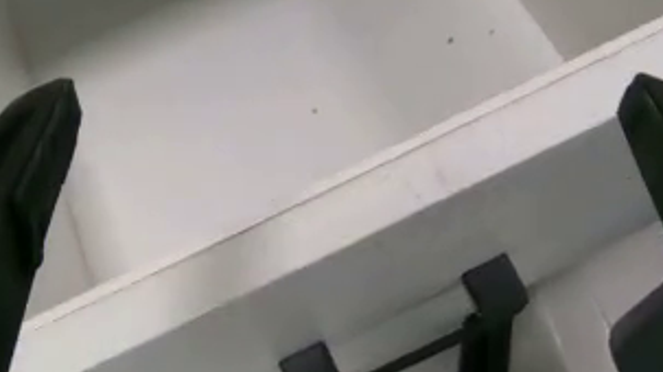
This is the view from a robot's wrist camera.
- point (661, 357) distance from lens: 453 mm.
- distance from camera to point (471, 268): 295 mm.
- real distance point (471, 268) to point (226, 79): 200 mm.
